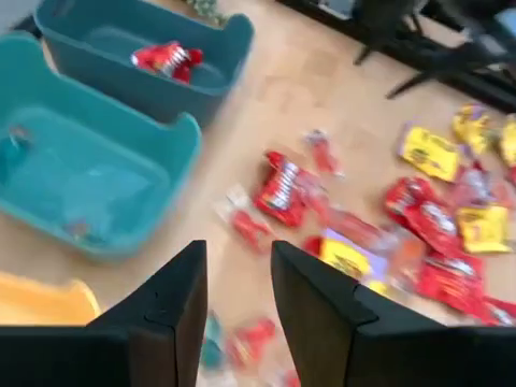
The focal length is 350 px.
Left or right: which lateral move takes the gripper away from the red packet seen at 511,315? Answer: Left
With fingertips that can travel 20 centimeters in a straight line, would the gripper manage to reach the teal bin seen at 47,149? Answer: No
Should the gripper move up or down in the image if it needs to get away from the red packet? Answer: Up
